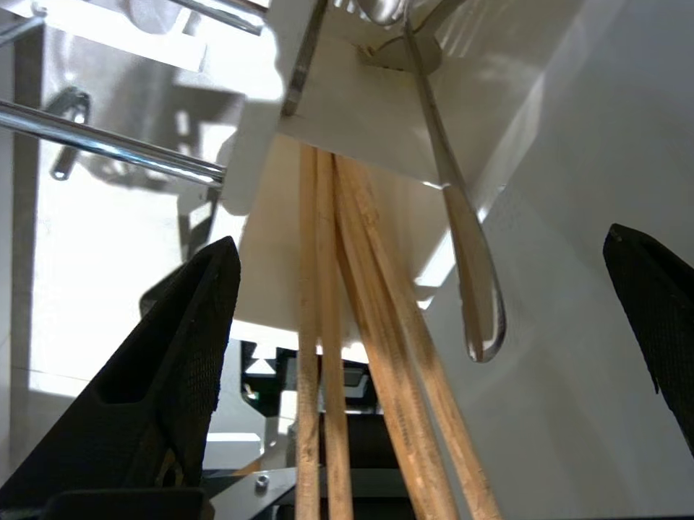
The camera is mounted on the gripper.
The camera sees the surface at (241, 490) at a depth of 0.353 meters.
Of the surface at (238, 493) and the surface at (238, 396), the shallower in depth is the surface at (238, 493).
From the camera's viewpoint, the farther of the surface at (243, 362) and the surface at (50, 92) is the surface at (50, 92).
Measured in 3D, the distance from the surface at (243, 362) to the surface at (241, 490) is 0.324 meters.
